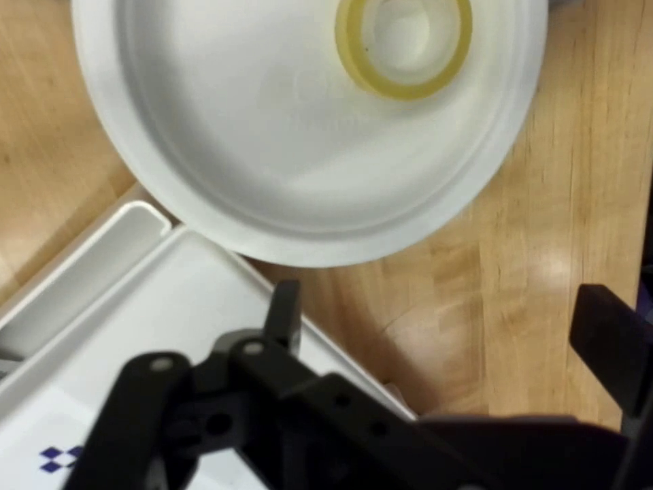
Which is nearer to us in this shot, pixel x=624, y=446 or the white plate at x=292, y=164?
pixel x=624, y=446
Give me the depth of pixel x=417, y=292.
~261 mm
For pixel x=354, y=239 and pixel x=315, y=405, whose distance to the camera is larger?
pixel x=354, y=239
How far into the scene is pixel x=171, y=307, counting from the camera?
~175 mm
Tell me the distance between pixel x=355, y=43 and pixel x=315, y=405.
~118 mm
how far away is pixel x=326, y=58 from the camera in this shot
~172 mm
